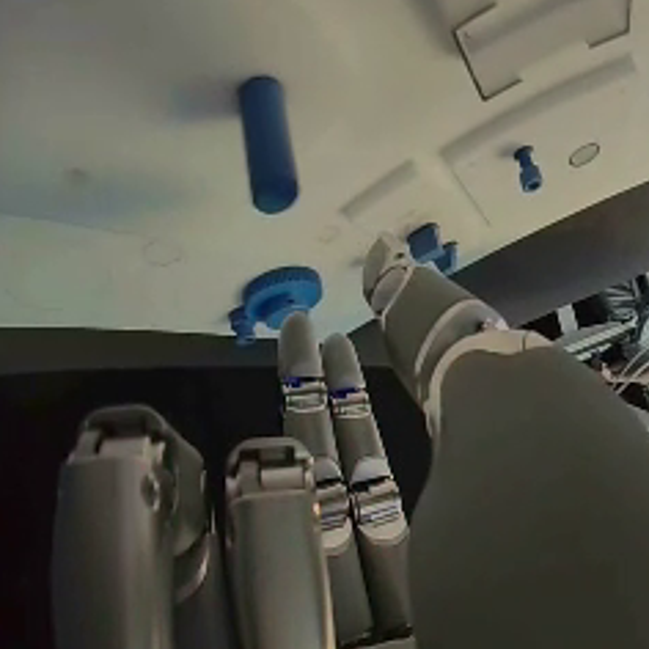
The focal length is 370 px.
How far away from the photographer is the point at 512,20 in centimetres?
10.8

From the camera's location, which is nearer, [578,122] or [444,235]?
[578,122]

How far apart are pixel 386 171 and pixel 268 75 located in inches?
3.46

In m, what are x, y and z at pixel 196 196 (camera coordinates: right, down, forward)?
(-0.065, -0.052, 0.186)

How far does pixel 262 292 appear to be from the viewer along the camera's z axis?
0.897 feet

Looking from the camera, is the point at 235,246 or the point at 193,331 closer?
the point at 235,246

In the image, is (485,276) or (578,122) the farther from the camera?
(485,276)

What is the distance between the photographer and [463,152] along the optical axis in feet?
0.638

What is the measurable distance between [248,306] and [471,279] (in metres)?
0.233

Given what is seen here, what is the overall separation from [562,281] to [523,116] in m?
0.382

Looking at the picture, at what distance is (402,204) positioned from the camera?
0.760 feet

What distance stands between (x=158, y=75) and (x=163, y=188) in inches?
2.16

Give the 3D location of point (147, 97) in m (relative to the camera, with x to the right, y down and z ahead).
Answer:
(-0.069, -0.069, 0.131)

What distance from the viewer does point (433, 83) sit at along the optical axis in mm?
155

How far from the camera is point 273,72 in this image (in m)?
0.139

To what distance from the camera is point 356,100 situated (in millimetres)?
158

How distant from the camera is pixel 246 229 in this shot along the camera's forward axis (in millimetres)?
222

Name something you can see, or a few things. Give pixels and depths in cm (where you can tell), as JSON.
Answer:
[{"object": "board", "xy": [94, 9]}, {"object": "blue peg", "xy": [270, 141], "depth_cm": 12.0}]
